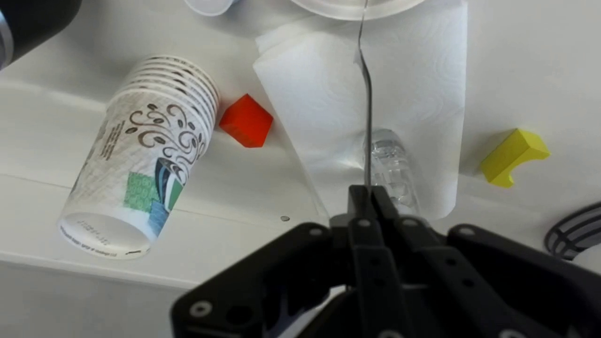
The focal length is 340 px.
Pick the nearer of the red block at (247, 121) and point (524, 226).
The red block at (247, 121)
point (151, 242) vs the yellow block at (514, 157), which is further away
The yellow block at (514, 157)
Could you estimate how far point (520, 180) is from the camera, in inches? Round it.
17 in
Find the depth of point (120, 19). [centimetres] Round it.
30 cm
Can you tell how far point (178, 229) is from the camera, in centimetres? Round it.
49 cm
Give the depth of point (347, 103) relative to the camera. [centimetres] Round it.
34 cm
